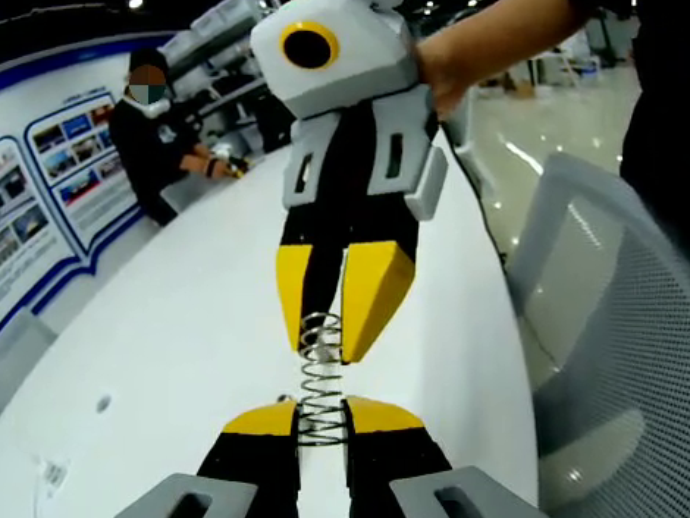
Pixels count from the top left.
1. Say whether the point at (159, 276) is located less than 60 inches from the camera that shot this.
Yes
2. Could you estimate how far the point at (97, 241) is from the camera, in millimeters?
1767
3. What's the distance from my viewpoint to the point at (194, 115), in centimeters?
206.3
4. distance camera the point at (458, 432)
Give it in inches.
8.9
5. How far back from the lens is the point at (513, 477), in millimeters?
173
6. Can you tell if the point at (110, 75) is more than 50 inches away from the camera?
Yes
